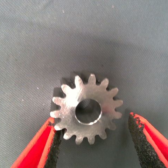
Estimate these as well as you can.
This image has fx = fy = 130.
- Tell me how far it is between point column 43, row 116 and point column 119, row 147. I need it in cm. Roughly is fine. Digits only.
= 7
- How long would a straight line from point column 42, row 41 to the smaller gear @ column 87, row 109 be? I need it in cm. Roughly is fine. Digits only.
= 5
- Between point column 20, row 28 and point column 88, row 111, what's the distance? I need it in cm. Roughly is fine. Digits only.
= 7
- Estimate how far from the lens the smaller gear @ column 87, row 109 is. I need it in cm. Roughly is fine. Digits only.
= 9
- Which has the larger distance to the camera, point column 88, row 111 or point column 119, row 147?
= point column 119, row 147
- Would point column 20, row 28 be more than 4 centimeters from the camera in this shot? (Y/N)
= Y
